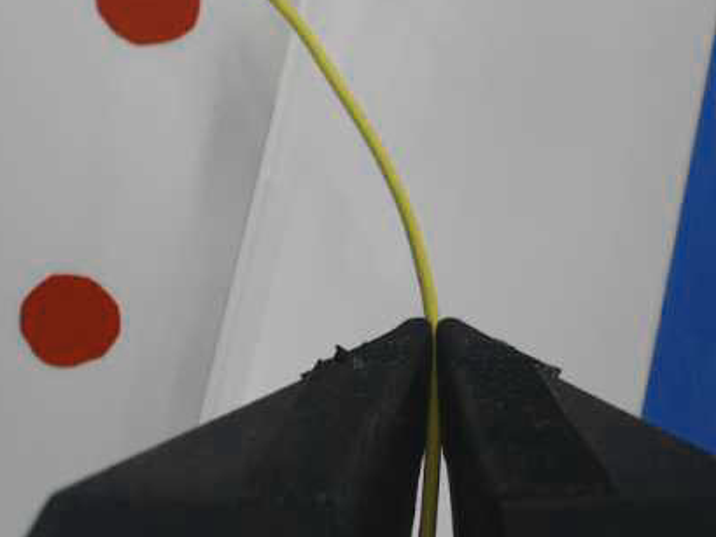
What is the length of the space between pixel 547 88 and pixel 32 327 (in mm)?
108

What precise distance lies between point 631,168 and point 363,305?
6.1cm

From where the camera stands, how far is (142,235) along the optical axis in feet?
0.64

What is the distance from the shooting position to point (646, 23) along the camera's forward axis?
225 mm

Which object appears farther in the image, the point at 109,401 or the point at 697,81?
the point at 697,81

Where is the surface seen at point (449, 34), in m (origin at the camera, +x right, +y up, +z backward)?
(0.018, 0.046, -0.219)

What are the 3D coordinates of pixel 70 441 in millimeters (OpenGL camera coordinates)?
(-49, -30, -193)

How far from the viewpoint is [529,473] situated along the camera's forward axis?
0.282 feet

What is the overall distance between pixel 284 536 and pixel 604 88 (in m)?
0.17

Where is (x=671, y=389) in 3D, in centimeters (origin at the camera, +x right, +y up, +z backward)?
(6.5, -2.5, -22.7)

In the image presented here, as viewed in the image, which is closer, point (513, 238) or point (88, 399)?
point (88, 399)

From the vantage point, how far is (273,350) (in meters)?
0.21

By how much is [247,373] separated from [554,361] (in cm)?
6.0

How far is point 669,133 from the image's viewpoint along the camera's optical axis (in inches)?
8.89

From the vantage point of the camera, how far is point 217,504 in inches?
2.93

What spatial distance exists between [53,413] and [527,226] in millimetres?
96

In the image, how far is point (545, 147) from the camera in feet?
0.73

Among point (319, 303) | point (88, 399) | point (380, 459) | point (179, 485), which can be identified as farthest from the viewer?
point (319, 303)

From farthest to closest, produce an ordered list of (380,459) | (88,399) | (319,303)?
(319,303)
(88,399)
(380,459)

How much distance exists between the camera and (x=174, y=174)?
0.20 metres

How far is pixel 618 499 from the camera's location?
0.07m

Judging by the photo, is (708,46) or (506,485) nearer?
(506,485)

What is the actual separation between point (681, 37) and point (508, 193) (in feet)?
0.16
